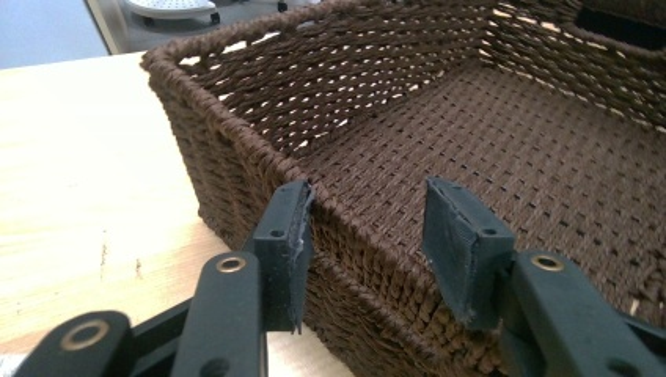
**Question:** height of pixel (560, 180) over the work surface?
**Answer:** about 17 millimetres

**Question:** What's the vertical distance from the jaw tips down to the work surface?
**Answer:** about 115 millimetres

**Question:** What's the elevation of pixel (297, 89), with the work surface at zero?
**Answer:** about 69 millimetres

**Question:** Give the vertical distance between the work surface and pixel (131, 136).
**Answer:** about 0 millimetres

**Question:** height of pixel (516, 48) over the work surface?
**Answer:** about 43 millimetres

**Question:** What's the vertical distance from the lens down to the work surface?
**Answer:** about 203 millimetres

